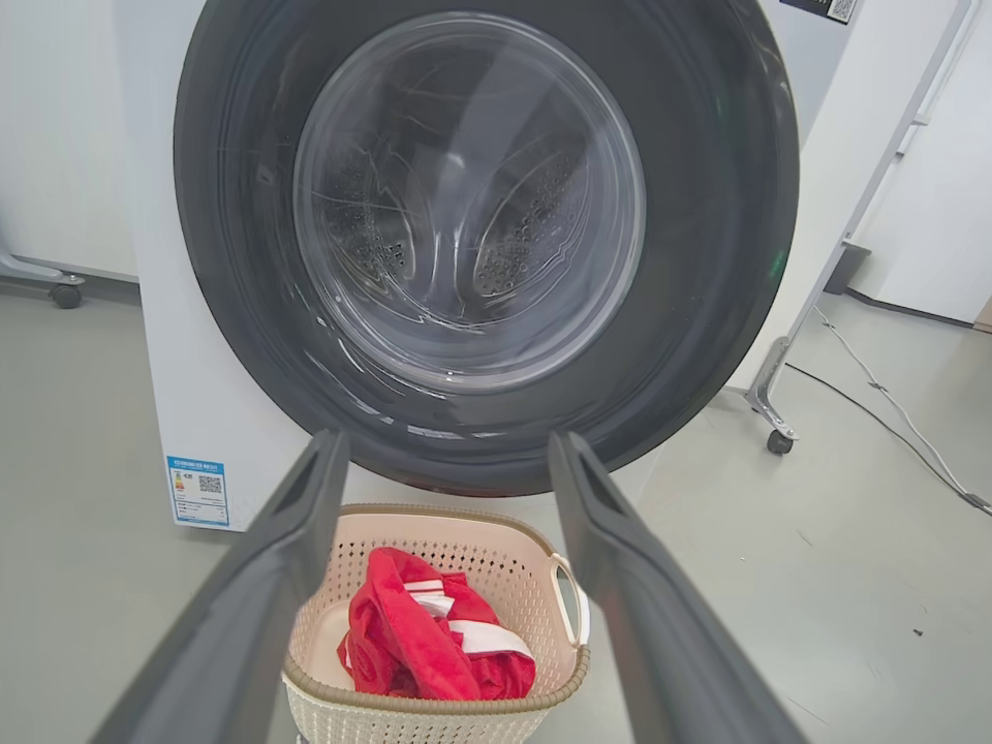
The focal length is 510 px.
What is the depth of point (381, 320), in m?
0.53
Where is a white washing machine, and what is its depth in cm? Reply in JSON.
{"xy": [463, 192], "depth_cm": 48.4}
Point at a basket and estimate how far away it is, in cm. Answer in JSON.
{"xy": [486, 546], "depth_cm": 61.6}
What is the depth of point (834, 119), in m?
0.95
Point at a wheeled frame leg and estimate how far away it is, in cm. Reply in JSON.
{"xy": [757, 396], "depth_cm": 128.3}
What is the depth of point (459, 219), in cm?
49.7
